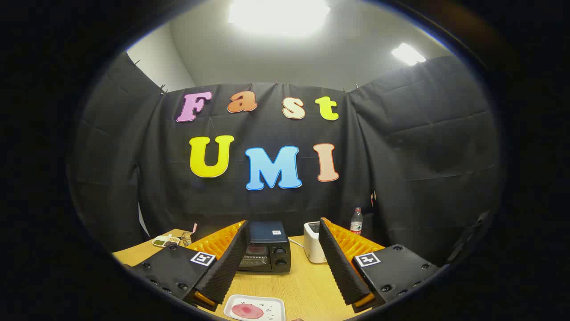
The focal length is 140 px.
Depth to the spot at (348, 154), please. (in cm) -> Estimated at 94.8 cm.
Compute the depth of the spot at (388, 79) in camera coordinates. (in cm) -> 64.7 cm.
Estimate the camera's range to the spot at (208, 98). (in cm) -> 85.6 cm.
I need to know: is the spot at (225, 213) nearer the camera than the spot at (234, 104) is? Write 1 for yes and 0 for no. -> 1
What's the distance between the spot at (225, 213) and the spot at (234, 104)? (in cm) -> That's roughly 83.6 cm.
